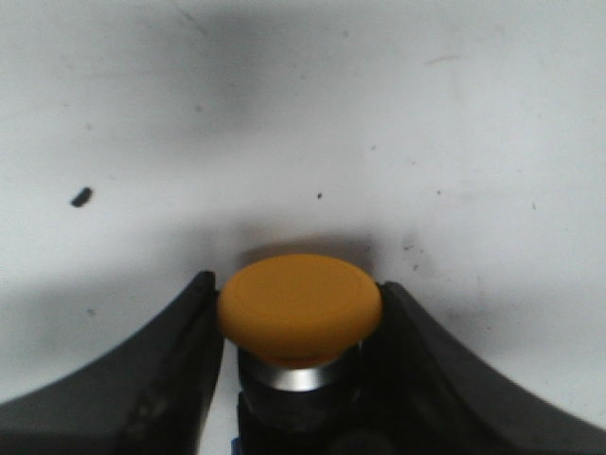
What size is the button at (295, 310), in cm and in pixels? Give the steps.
True span ≈ 3.7 cm
Opposite edges: (218, 310), (381, 310)
Apparent span = 381 − 218 = 163 px
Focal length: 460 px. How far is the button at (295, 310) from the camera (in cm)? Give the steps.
Depth = focal length × true span / apparent span = 460 × 3.7 / 163 = 10.4 cm
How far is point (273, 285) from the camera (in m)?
0.111
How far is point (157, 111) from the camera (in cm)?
11.6
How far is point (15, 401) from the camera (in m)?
0.066
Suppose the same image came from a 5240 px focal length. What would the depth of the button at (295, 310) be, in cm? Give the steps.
Depth = focal length × true span / apparent span = 5240 × 3.7 / 163 = 118.9 cm
